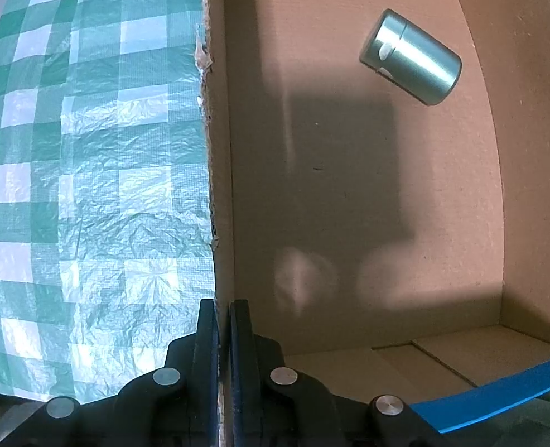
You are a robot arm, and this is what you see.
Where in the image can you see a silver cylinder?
(x=411, y=58)

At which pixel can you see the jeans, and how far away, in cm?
I can't find the jeans in this picture.

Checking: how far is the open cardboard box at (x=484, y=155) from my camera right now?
23.2 centimeters.

